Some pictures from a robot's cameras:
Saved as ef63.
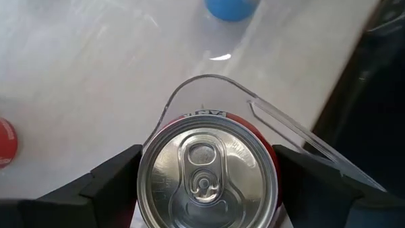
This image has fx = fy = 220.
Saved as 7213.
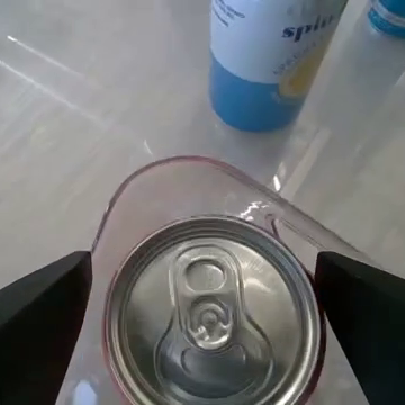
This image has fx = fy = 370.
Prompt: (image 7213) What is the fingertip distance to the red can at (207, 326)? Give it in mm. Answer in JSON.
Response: {"value_mm": 22}

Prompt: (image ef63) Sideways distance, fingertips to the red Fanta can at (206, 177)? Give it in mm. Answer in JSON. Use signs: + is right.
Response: {"right_mm": -4}

